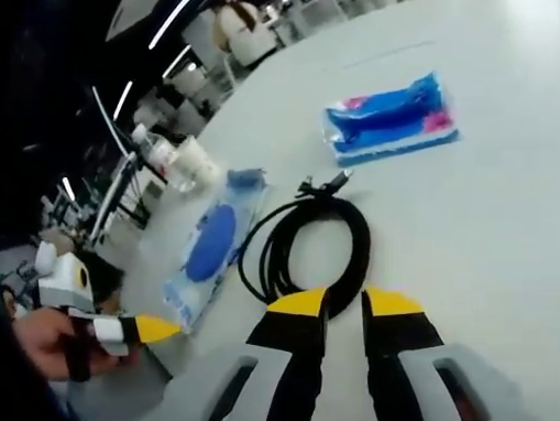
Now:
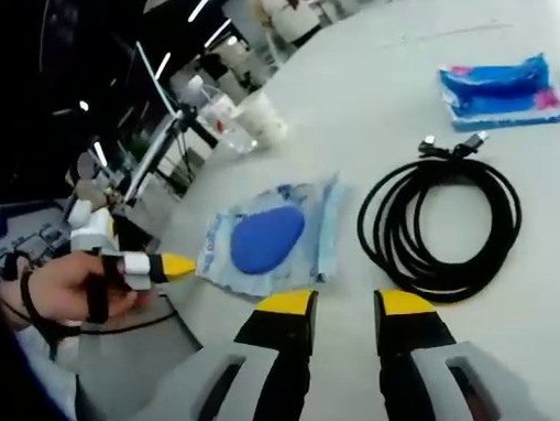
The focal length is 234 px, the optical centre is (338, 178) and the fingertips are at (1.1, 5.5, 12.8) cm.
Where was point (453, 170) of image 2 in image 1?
[324, 207]
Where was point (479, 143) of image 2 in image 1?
[344, 181]
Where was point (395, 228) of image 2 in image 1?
[275, 263]
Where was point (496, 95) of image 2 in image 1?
[384, 124]
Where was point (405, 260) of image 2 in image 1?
[281, 291]
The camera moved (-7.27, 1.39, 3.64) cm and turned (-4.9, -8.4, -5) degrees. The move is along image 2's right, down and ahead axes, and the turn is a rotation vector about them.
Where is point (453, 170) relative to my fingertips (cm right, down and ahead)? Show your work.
Match in image 1: (324, 207)
Lens distortion: too large to triangulate
Depth by eye ≈ 16.4 cm
Right of the camera ≈ 8.8 cm
Down from the camera ≈ -0.6 cm
From the fingertips = (right, down, depth) - fingertips = (8.8, -0.6, 16.4) - (1.1, 5.5, 12.8) = (7.7, -6.1, 3.6) cm
Between the fingers? no
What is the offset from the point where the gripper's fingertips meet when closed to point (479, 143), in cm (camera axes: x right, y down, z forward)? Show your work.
Match in image 1: (344, 181)
Lens distortion: too large to triangulate
Depth by eye ≈ 15.2 cm
Right of the camera ≈ 10.6 cm
Down from the camera ≈ -2.6 cm
From the fingertips = (right, down, depth) - fingertips = (10.6, -2.6, 15.2) - (1.1, 5.5, 12.8) = (9.5, -8.1, 2.4) cm
Between the fingers? no
